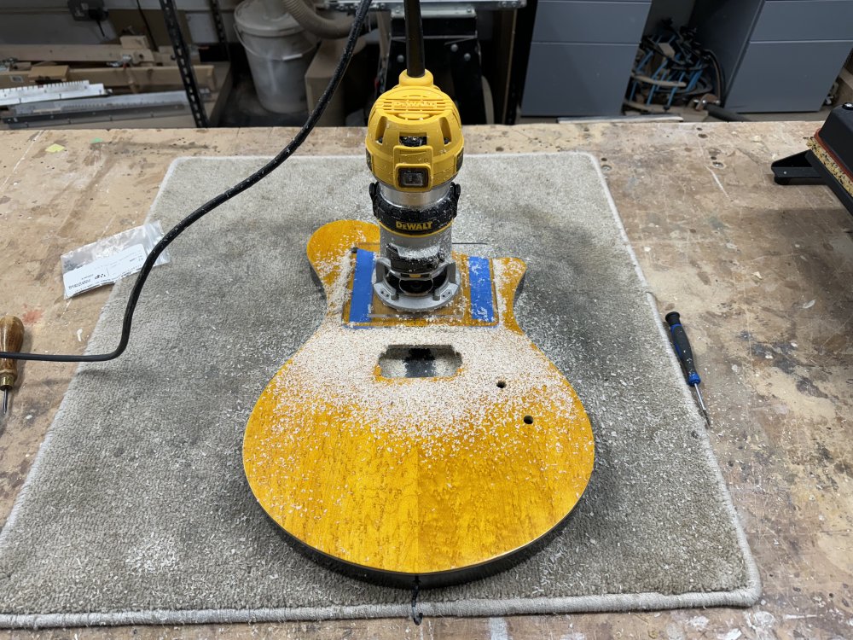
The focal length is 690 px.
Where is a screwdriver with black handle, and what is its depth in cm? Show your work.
Location: (686, 357)
Edge pixels: (670, 311), (709, 426)
Size in pixels = sqrt((709 - 670)^2 + (426 - 311)^2) = 121 px
Physical size ≈ 12.7 cm
Depth = focal length * physical size / size in pixels = 690 * 12.7 / 121 = 72.4 cm
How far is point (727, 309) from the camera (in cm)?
78.1
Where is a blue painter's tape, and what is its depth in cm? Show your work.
Location: (362, 287)
Edge pixels: (359, 322), (365, 251)
Size in pixels = sqrt((365 - 359)^2 + (322 - 251)^2) = 71 px
Physical size ≈ 7.5 cm
Depth = focal length * physical size / size in pixels = 690 * 7.5 / 71 = 72.9 cm
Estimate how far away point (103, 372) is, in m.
0.72
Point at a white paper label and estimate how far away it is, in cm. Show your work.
Location: (104, 270)
Edge pixels: (65, 287), (144, 253)
Size in pixels = sqrt((144 - 65)^2 + (287 - 253)^2) = 86 px
Physical size ≈ 10.2 cm
Depth = focal length * physical size / size in pixels = 690 * 10.2 / 86 = 81.8 cm
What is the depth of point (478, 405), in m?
0.63
